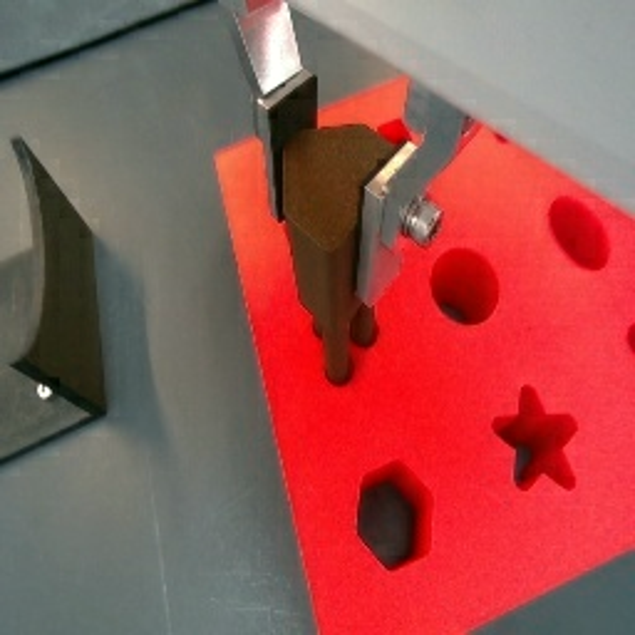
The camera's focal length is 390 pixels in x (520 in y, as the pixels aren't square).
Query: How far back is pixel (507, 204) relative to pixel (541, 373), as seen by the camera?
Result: 3.3 centimeters
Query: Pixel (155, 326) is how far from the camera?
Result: 27.2 centimeters
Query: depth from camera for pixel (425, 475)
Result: 17.6 centimeters
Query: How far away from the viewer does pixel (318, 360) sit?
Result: 19.9 centimeters
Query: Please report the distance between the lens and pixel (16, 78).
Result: 37.4 centimeters
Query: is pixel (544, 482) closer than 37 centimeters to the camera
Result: yep
